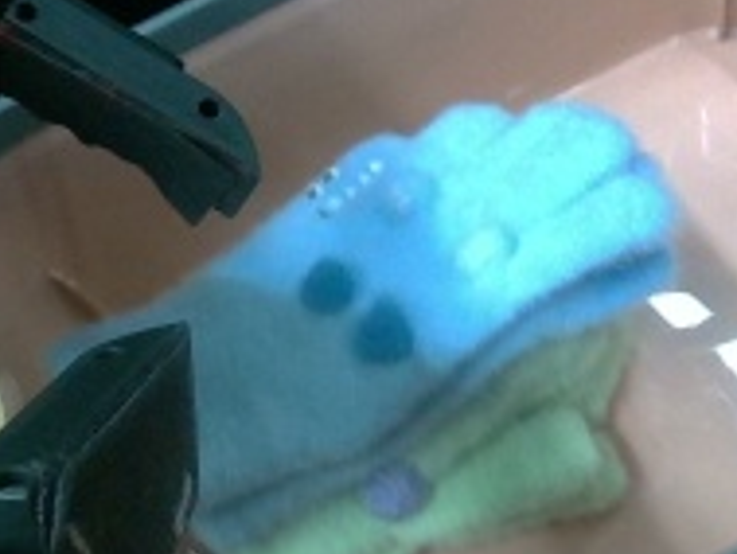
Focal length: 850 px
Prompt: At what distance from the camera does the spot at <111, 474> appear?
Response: 2.6 inches

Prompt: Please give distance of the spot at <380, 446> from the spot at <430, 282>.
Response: 1.4 inches

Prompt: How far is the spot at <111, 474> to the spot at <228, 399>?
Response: 4.4 inches

